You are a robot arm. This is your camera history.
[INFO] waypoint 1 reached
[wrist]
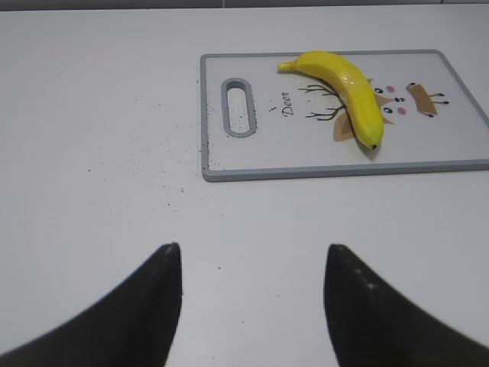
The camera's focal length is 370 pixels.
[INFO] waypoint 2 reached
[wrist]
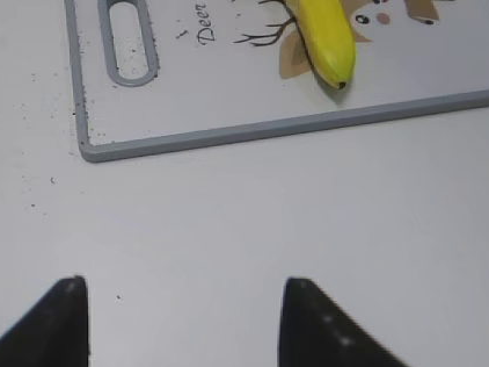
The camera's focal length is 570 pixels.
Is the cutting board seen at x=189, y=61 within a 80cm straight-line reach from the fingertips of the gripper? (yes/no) yes
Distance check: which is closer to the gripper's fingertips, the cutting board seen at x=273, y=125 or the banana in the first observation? the cutting board
